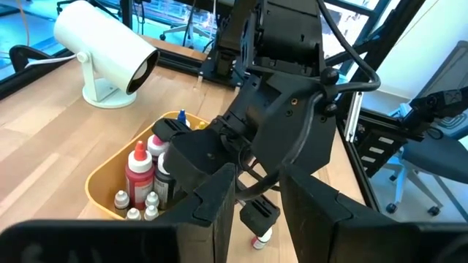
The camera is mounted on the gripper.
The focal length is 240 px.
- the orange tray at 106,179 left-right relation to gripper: left
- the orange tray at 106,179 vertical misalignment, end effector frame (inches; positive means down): 4
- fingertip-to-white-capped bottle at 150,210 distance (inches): 9
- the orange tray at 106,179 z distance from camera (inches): 12
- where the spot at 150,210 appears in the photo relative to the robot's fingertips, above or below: below
